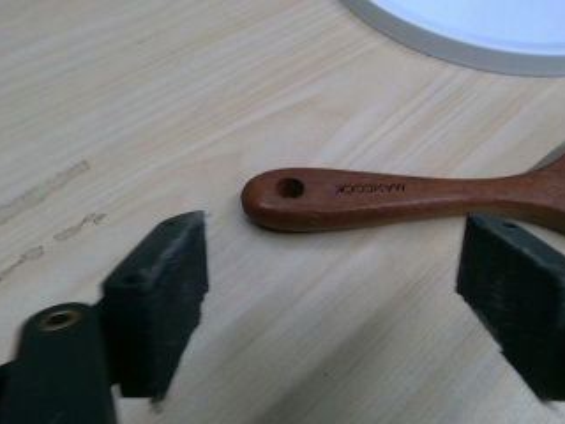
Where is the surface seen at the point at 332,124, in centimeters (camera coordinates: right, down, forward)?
(2.3, -3.9, 16.9)

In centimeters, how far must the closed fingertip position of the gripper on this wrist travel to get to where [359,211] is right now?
2.6

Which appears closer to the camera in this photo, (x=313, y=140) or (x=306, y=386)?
(x=306, y=386)

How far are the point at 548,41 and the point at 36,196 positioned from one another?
24.4 centimetres

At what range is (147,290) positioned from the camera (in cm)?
6.6

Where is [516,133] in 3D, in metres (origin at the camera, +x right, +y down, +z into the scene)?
(0.105, -0.035, 0.167)

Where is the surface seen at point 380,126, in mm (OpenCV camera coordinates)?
(44, -38, 169)

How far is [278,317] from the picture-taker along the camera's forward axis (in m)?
0.13

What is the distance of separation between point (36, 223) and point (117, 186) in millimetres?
31

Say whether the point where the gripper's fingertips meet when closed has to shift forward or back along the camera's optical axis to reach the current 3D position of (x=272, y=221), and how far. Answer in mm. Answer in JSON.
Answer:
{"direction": "forward", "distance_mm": 23}

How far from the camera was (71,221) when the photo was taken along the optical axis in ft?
0.48

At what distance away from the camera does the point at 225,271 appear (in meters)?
0.14

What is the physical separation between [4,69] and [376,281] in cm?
19.7

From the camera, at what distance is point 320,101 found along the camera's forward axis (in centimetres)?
17.6

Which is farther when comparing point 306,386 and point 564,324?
point 306,386

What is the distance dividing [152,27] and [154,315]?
183 mm

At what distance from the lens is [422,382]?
0.12m

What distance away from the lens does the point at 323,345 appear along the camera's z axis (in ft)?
0.40

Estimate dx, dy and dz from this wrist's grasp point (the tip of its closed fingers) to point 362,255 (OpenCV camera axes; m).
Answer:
(0.014, 0.008, 0.025)

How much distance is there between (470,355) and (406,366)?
0.070 ft

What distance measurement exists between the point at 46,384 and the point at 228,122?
0.13 metres

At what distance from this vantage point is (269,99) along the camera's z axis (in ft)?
0.58

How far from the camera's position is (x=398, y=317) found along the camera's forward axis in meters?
0.13

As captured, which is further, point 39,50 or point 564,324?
point 39,50

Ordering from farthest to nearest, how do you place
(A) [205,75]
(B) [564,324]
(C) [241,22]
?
(C) [241,22] > (A) [205,75] > (B) [564,324]

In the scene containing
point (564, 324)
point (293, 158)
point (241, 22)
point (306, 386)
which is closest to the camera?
point (564, 324)

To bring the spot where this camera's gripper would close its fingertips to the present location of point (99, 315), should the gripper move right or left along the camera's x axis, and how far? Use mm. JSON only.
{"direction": "left", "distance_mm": 46}
